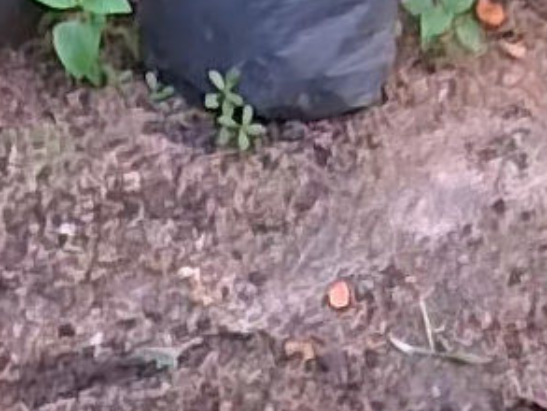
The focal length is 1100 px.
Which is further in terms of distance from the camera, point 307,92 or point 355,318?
point 307,92

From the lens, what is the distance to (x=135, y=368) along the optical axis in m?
0.755

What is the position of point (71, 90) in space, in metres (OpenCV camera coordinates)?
(-0.177, -0.100, 0.965)

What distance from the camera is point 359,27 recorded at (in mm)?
904

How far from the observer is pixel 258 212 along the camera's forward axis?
0.872 meters

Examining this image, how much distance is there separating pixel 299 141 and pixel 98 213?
181mm

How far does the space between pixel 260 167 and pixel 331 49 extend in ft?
0.362

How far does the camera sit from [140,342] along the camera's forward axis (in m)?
0.788

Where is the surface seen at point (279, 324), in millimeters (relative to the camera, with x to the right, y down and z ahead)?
(4, 87, 805)

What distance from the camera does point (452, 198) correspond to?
0.890 m

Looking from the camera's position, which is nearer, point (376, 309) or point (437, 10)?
point (376, 309)

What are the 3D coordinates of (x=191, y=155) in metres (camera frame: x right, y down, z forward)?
(-0.067, -0.040, 0.900)

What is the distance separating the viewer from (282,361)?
2.480 feet

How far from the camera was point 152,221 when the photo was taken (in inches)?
33.92

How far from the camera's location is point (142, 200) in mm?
873

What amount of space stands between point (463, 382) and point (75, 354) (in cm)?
27.5

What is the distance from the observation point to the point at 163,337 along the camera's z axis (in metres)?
0.792

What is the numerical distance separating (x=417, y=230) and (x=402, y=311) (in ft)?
0.265

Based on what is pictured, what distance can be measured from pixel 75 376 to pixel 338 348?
18.7 cm

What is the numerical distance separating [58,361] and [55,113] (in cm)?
25.9
